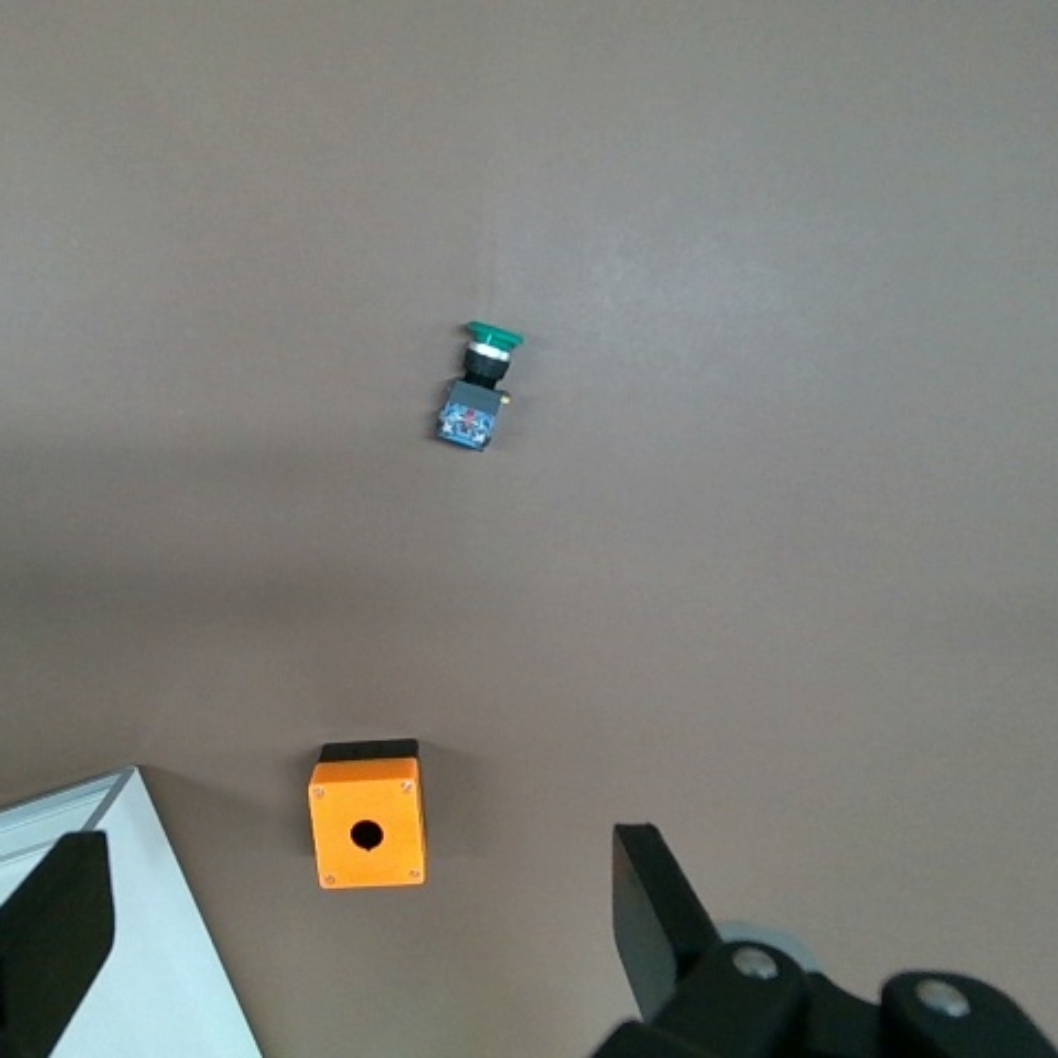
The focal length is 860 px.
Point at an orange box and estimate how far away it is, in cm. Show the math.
Location: (362, 794)
Edge pixels: (362, 744), (370, 885)
Span in the image = sqrt((370 - 362)^2 + (885 - 744)^2) = 141 px
Actual span: about 9.5 cm
Depth = focal length * actual span / span in the image = 860 * 9.5 / 141 = 57.9 cm
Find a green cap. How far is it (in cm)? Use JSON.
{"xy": [486, 331], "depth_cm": 54.1}
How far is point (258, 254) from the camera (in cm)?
56.1
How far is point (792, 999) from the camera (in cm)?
9.8
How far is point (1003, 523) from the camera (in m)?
0.57
